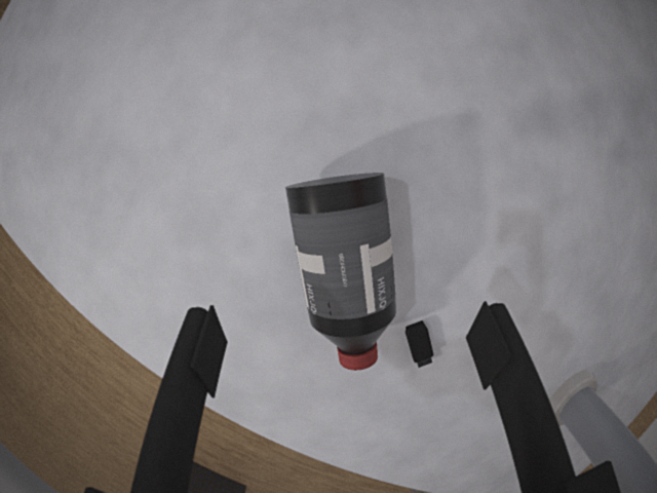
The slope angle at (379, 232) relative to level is 42 degrees.
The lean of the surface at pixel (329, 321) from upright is 58 degrees.
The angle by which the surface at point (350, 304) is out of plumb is 87 degrees.
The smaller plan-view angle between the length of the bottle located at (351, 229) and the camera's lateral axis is 82 degrees.
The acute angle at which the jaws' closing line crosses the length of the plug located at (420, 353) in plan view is 70 degrees.
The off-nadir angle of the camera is 16 degrees.
